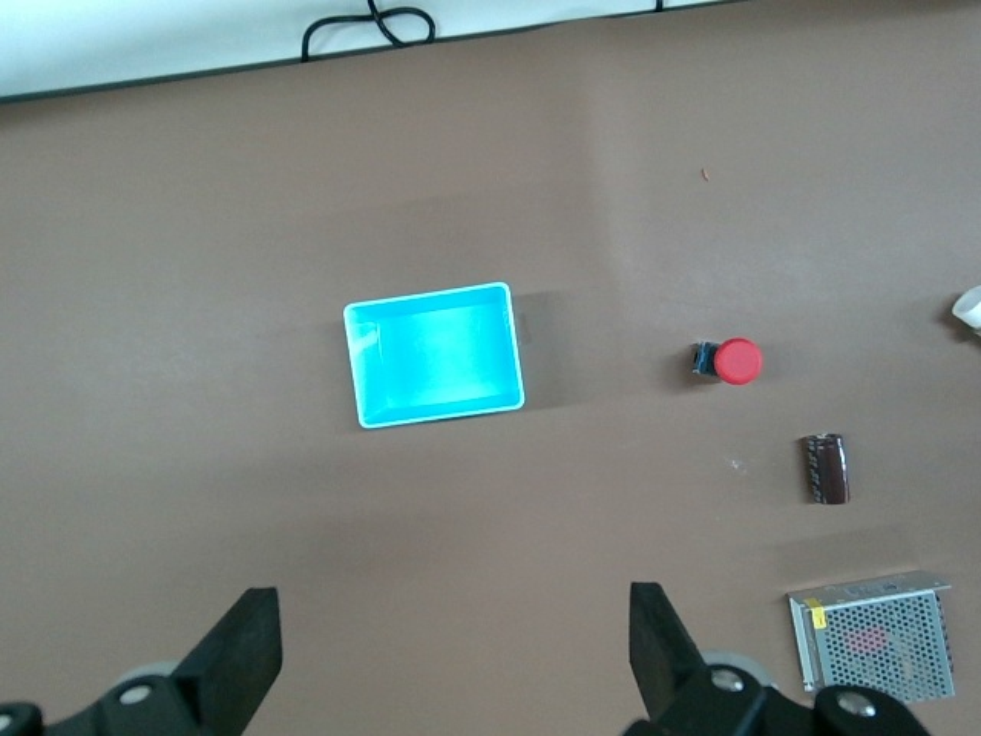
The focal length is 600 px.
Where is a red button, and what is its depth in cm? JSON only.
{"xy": [738, 361], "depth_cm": 48.4}
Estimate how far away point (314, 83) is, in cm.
57.4
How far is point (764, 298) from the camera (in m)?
0.556
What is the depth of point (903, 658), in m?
0.534
